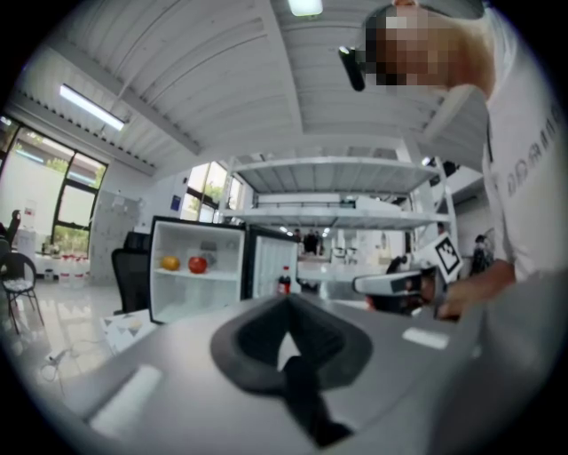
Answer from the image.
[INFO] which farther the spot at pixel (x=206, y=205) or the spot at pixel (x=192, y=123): The spot at pixel (x=206, y=205)
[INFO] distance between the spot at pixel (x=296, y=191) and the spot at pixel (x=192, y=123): 1.96 meters
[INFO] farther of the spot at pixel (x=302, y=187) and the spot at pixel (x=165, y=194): The spot at pixel (x=165, y=194)
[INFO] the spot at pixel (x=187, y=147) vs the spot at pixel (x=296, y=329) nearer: The spot at pixel (x=296, y=329)
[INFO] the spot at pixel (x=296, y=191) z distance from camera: 1.59 meters
